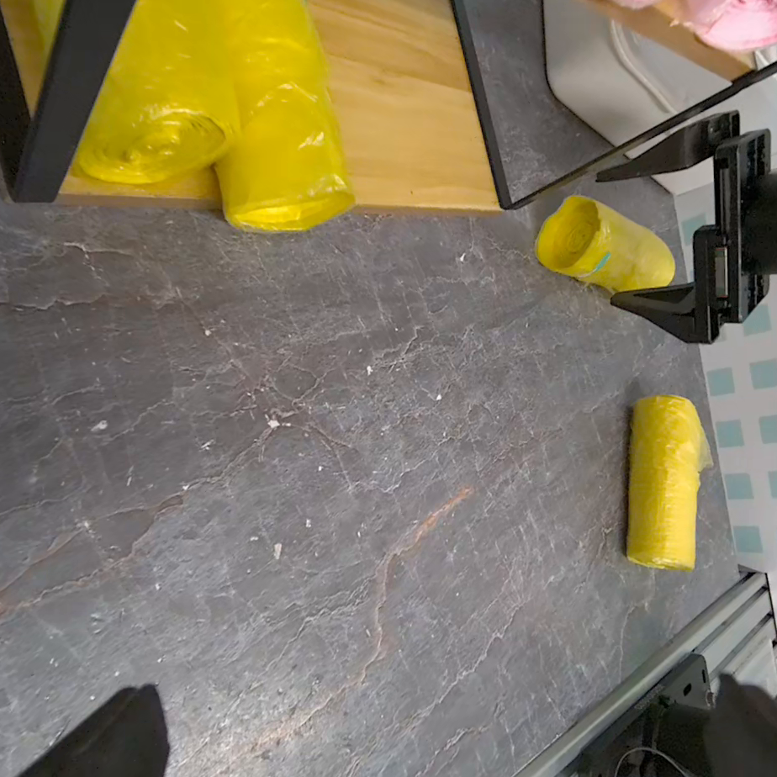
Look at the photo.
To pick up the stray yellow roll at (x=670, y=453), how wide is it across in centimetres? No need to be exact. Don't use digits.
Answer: five centimetres
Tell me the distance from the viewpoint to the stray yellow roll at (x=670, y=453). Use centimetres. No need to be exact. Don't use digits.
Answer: forty-four centimetres
